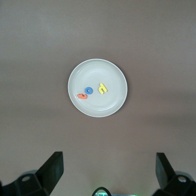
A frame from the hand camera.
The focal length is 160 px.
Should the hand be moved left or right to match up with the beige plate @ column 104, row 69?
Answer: My answer: left.
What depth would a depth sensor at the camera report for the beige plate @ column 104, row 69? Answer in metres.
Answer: 0.528 m from the camera.
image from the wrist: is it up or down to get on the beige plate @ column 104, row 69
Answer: In the picture, up.
